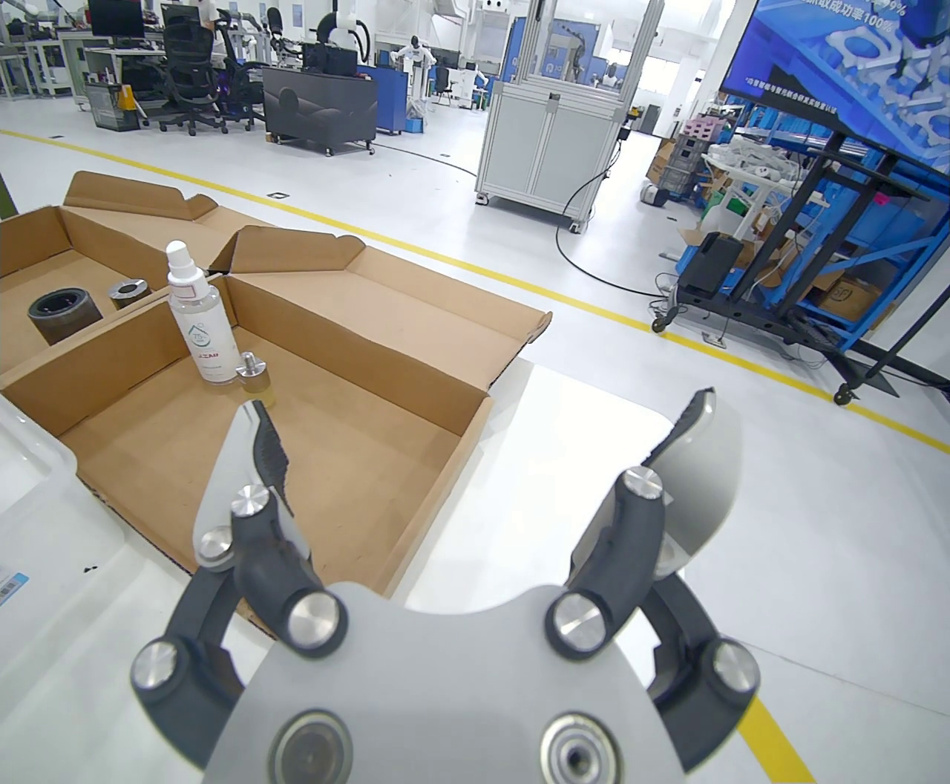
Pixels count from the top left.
How wide do my fingers need to spread to hold the white spray bottle?
a. 4.0cm b. 12.7cm c. 7.2cm d. 2.3cm
a
